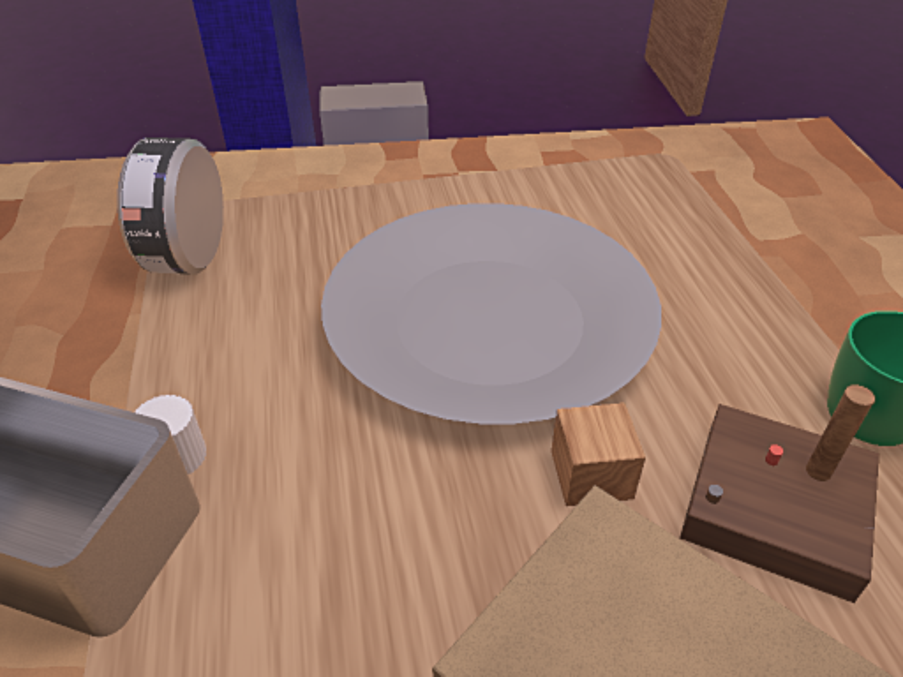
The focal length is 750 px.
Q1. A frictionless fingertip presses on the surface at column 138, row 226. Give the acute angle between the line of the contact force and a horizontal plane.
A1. approx. 17°

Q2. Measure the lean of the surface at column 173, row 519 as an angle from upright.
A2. approx. 0°

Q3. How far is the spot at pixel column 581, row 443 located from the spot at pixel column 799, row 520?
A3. approx. 0.101 metres

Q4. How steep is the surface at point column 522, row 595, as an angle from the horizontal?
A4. approx. 0°

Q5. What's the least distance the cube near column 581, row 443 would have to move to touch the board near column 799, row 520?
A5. approx. 0.025 metres

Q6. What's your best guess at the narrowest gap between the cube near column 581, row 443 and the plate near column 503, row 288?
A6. approx. 0.004 metres

